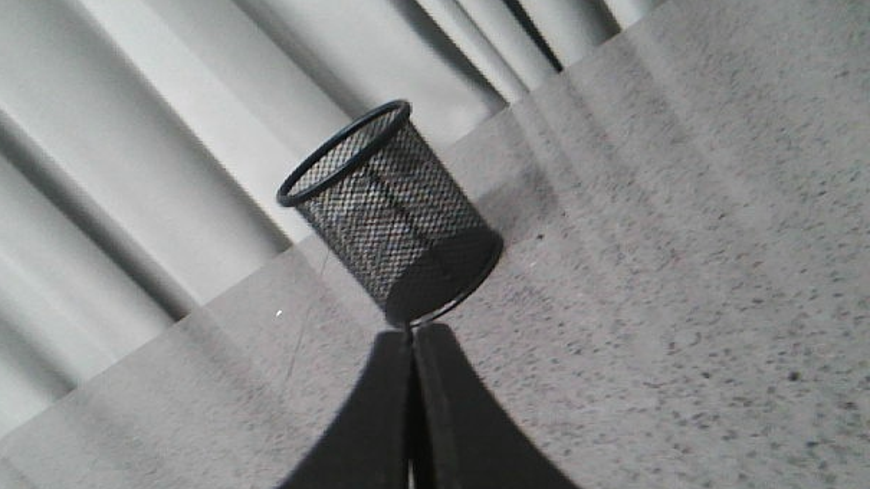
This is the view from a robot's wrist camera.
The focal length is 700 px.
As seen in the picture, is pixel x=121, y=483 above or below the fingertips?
below

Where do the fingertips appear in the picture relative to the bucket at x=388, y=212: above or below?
below

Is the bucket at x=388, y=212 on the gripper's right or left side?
left

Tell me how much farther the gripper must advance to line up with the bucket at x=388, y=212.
9.0 inches

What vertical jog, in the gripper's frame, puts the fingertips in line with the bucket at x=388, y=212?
down 2.5 inches

